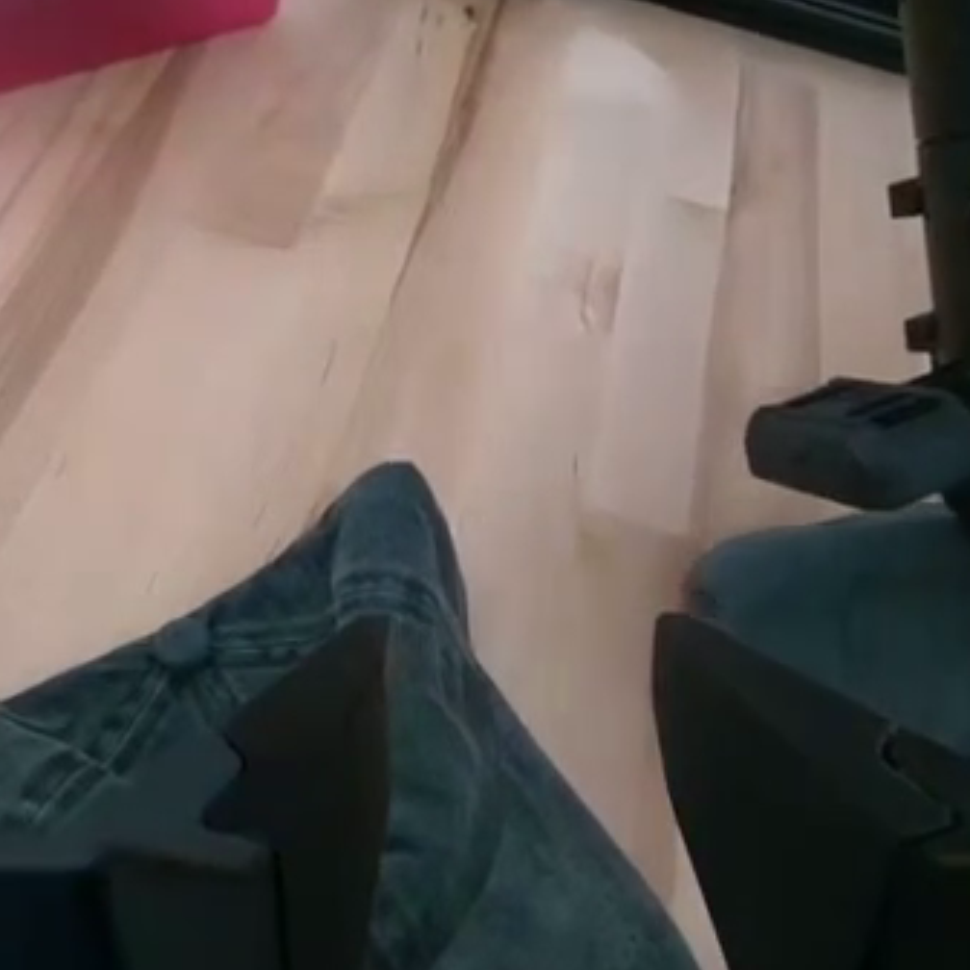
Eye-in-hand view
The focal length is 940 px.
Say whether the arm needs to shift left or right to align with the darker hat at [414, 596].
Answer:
Left
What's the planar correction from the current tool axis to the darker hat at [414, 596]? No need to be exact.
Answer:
Left 1 inch, down 2 inches
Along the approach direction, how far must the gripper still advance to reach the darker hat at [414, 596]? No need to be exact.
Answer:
5 inches
